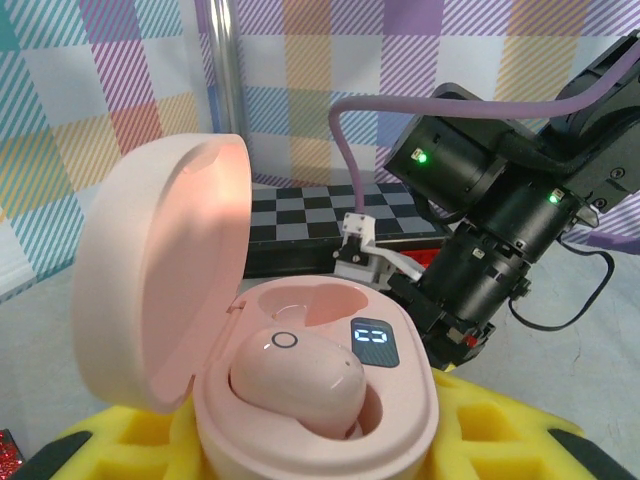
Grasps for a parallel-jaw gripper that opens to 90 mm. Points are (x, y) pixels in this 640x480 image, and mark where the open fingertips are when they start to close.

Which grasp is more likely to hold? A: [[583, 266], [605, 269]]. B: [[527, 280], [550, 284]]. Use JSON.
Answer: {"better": "A", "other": "misses"}

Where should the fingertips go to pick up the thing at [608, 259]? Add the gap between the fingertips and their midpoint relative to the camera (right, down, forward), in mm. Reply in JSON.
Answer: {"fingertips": [[582, 290], [610, 300]], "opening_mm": 27, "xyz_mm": [314, 60, 432]}

